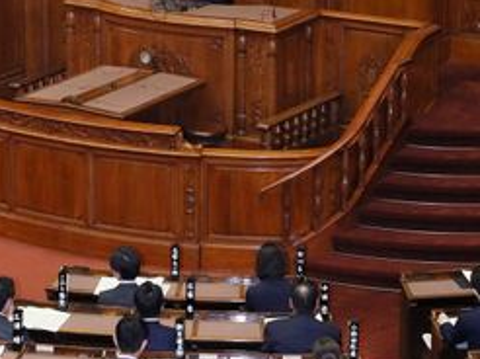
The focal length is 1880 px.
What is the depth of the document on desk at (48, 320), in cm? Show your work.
Endpoints: (22, 310), (69, 315)
Physical size ≈ 25.7 cm
Apparent size = √((69 − 22)² + (315 − 310)²) = 47 px
Distance = focal length × physical size ÷ apparent size = 1880 × 25.7 ÷ 47 = 1028.0 cm
